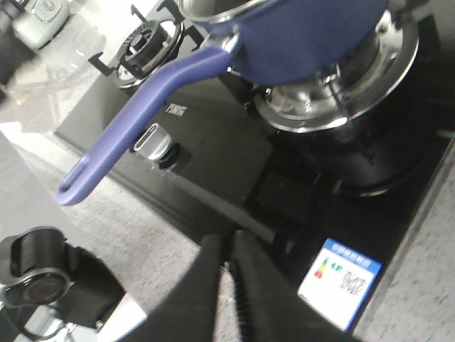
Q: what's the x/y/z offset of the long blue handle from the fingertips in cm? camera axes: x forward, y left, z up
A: (14.3, 6.6, 6.8)
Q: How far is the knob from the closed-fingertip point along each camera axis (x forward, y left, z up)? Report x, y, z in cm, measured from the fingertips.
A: (33.6, 10.1, 5.9)
